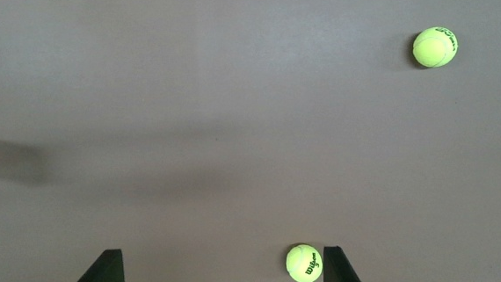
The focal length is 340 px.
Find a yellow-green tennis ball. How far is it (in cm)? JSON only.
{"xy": [434, 47], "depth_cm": 56.0}
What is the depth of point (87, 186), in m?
0.663
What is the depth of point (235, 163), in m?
0.653
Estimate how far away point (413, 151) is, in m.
0.643
